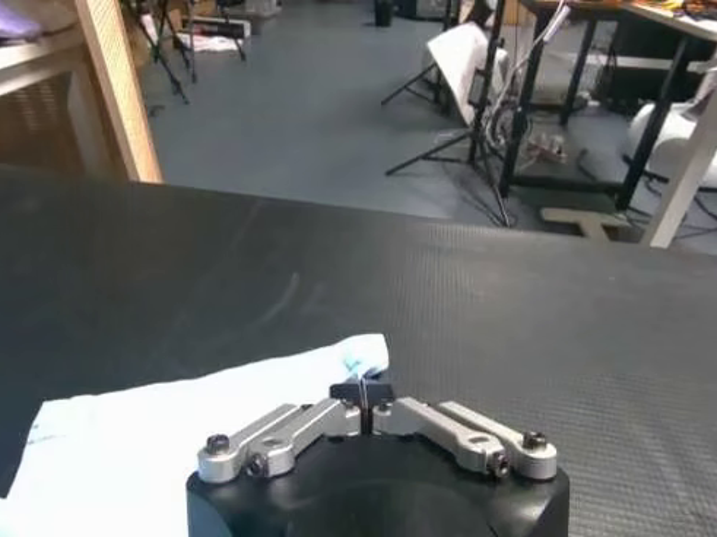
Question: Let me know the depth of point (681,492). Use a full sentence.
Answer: The camera's distance to point (681,492) comes out to 0.19 m.

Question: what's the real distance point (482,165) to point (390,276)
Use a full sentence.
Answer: The distance of point (482,165) from point (390,276) is about 2.16 m.

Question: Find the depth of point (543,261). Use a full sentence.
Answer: In camera coordinates, point (543,261) has a depth of 0.31 m.

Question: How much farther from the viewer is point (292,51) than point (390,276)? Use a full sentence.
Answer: Depth-wise, point (292,51) exceeds point (390,276) by 3.76 m.

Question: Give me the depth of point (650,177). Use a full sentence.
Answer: Point (650,177) lies at roughly 2.24 m from the camera.

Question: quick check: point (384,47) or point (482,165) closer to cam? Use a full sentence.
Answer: Depth-wise, of point (384,47) and point (482,165), the nearer is point (482,165).

